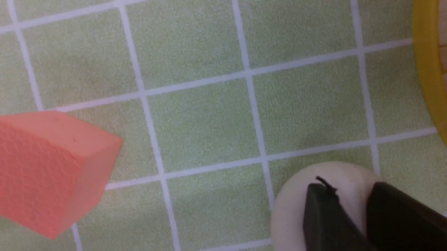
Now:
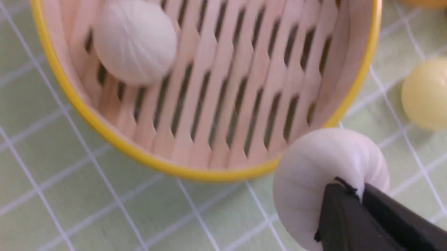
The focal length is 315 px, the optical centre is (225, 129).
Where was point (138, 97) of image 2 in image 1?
out of view
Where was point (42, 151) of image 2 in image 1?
[292, 107]
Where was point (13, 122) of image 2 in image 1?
[265, 41]
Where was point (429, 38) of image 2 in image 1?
out of view
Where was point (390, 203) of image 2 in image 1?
on the gripper
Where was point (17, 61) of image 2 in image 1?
out of view
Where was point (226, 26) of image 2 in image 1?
out of view
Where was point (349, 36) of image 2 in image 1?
out of view
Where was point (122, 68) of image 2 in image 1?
out of view
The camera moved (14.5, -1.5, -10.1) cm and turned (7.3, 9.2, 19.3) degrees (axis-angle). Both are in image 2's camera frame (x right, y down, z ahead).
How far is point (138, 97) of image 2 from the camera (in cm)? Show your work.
Match in image 1: out of view, so can't triangulate
Depth by eye ≈ 23.0 cm
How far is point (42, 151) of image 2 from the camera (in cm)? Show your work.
Match in image 1: (292, 107)
Lens distortion: small
Corrected for the turn = (292, 107) rotated by (-7.3, -9.2, -19.3) degrees = (237, 134)
Shift in x = 237 - 42 = 195 px
Pixels from centre = 237 - 225 = 12 px
Depth = (focal length × move right - pixels from centre × move ahead) / shift = (315 × 14.5 - 12 × (-10.1)) / 195 = (4567.5 - (-121.2)) / 195 = 4688.7 / 195 = 24.0 cm
